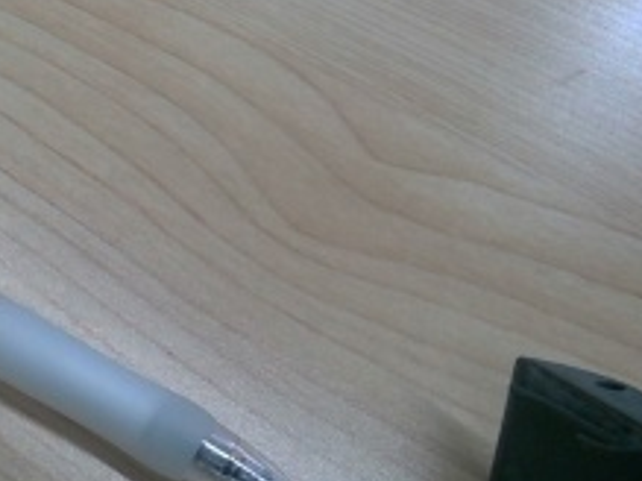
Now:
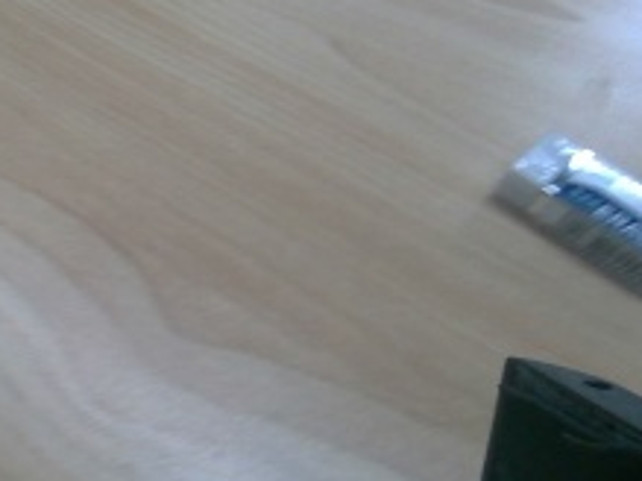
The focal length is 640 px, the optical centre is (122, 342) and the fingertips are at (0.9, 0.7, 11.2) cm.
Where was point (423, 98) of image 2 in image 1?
out of view
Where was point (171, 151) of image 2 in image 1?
out of view
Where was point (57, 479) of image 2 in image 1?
[255, 306]
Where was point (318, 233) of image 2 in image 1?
[520, 62]
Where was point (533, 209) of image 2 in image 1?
out of view
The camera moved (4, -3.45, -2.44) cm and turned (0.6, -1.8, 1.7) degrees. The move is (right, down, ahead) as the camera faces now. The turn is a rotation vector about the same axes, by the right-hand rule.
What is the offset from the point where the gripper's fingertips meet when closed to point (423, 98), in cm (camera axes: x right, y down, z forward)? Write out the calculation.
In image 1: out of view, so can't triangulate
Depth ≈ 17.9 cm
Right of the camera = (x − centre x) × depth ÷ focal length = (423 − 122) × 17.9 ÷ 640 = 8.4 cm
Down from the camera = (y − centre y) × depth ÷ focal length = (98 − 342) × 17.9 ÷ 640 = -6.8 cm
Offset = (right, down, depth) − fingertips = (8.4, -6.8, 17.9) − (0.9, 0.7, 11.2) = (7.5, -7.5, 6.7) cm
Would the fingertips close on that exact spot? no
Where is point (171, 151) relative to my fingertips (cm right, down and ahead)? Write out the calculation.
In image 1: out of view, so can't triangulate
Depth ≈ 17.4 cm
Right of the camera = (x − centre x) × depth ÷ focal length = (171 − 122) × 17.4 ÷ 640 = 1.3 cm
Down from the camera = (y − centre y) × depth ÷ focal length = (151 − 342) × 17.4 ÷ 640 = -5.2 cm
Offset = (right, down, depth) − fingertips = (1.3, -5.2, 17.4) − (0.9, 0.7, 11.2) = (0.4, -5.9, 6.2) cm
Would the fingertips close on that exact spot? no
